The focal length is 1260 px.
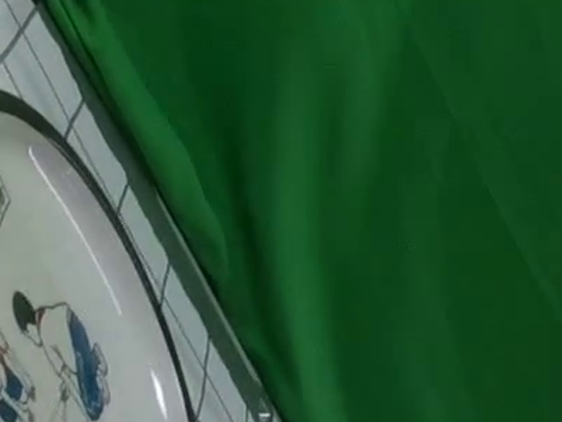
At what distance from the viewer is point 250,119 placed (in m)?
0.655

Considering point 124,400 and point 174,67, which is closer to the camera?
point 124,400

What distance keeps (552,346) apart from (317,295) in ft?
0.453

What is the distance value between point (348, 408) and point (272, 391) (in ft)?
0.151

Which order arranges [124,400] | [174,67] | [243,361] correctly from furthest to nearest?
[243,361]
[174,67]
[124,400]

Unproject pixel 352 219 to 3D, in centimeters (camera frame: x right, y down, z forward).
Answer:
(3.8, 0.5, 68.2)

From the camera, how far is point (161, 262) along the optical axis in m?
0.616

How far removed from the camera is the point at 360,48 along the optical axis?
64.2cm

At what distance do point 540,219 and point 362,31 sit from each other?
0.476ft

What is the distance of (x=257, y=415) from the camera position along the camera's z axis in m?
0.681

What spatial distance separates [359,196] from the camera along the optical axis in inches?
26.64

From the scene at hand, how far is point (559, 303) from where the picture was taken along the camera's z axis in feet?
2.324

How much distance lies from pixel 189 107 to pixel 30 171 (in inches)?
7.87

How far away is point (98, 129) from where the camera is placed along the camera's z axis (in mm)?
594

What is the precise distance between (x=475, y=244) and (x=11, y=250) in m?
0.328

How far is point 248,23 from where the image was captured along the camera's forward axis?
2.077 feet

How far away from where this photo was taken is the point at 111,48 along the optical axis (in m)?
0.612

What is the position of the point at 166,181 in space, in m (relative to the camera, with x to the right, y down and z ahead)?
(-0.059, -0.015, 0.645)

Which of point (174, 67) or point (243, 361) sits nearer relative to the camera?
point (174, 67)

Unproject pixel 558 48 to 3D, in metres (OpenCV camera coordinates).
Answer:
(0.140, -0.082, 0.646)

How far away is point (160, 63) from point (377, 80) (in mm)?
111

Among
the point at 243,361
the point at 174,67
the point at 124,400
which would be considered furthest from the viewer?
the point at 243,361
